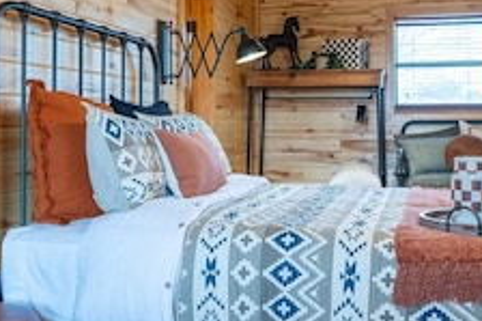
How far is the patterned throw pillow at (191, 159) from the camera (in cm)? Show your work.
Edge pixels: (164, 129), (192, 197)
Actual size ≈ 31.1 cm
Apparent size = √((192 − 164)² + (197 − 129)²) = 74 px
Focal length ≈ 620 px
Depth = focal length × actual size / apparent size = 620 × 31.1 / 74 = 260.6 cm
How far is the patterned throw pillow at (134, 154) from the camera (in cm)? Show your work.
Edge pixels: (107, 110), (107, 214)
Actual size ≈ 37.8 cm
Apparent size = 214 − 110 = 104 px
Depth = focal length × actual size / apparent size = 620 × 37.8 / 104 = 225.3 cm
